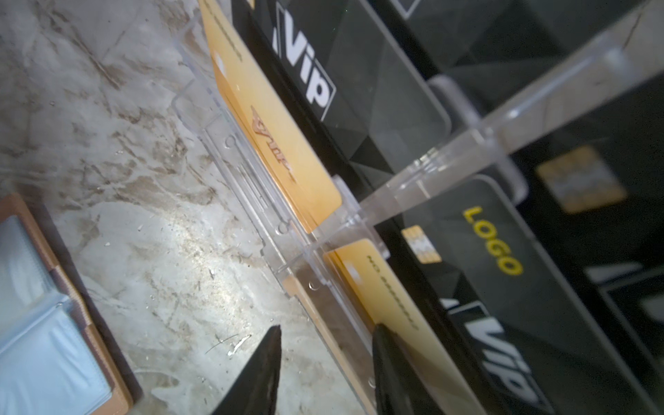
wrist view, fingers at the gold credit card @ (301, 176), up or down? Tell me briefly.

Up.

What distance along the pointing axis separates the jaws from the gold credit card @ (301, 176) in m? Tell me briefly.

The gold credit card @ (301, 176): 0.018m.

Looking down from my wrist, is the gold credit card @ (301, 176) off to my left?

Yes.

